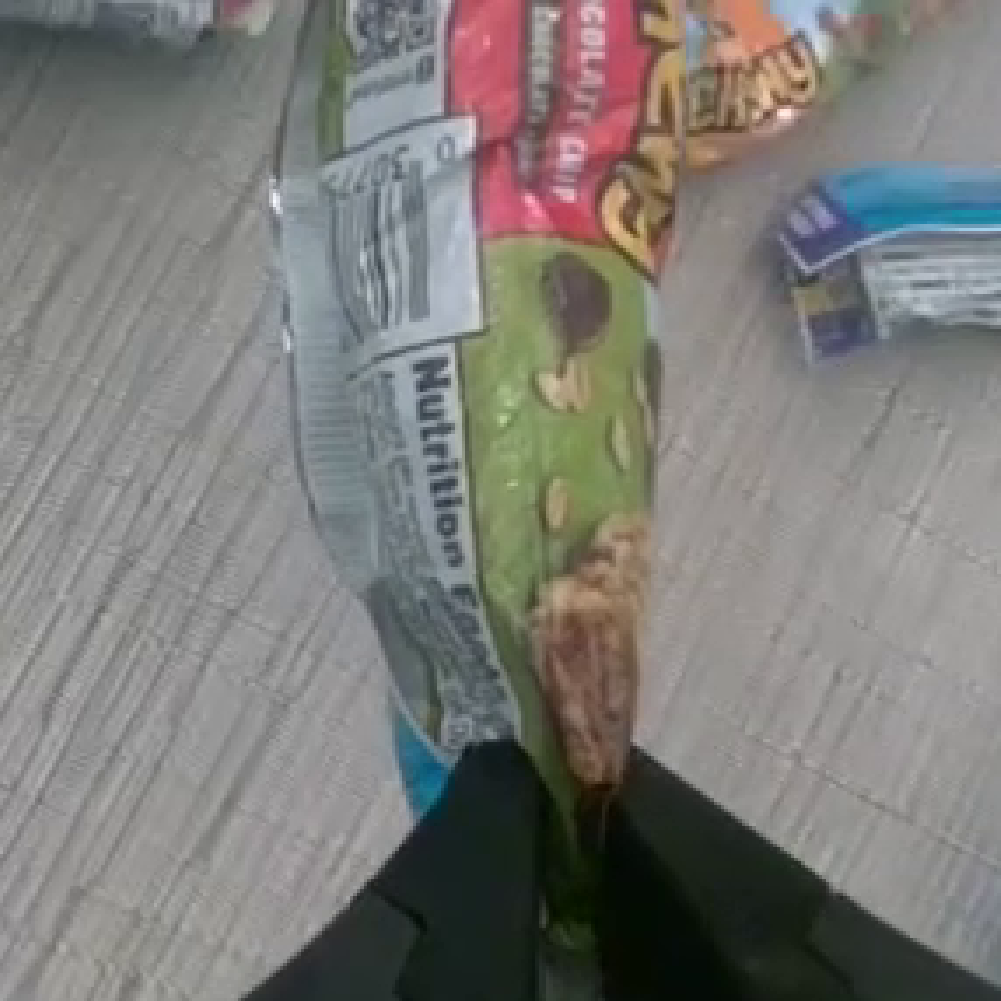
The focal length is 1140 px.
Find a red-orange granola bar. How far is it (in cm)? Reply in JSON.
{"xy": [488, 376], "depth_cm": 8.9}
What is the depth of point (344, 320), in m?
0.098
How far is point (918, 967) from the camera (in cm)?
6.4
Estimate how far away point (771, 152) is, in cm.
21.8
